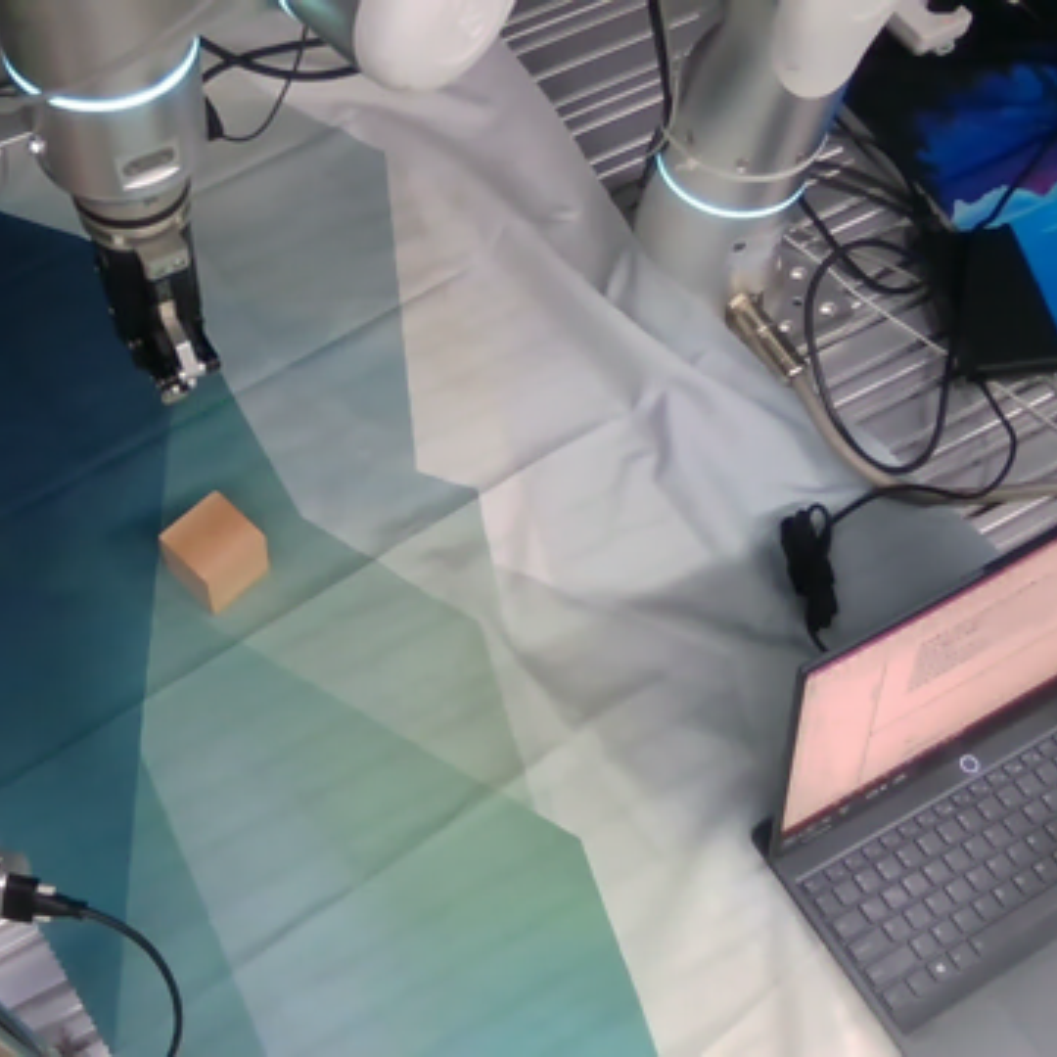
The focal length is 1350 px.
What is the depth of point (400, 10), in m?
0.61
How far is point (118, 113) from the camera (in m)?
0.69
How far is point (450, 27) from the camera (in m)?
0.64
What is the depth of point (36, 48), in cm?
65.3
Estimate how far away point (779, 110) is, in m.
0.98
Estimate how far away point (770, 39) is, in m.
0.92
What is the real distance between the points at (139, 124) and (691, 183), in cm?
52.6
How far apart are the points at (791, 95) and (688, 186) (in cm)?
12.4
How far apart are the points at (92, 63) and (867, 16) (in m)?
0.55
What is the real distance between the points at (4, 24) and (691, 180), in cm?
59.4
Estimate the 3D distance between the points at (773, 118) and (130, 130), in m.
0.52
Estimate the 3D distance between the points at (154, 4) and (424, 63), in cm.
13.2
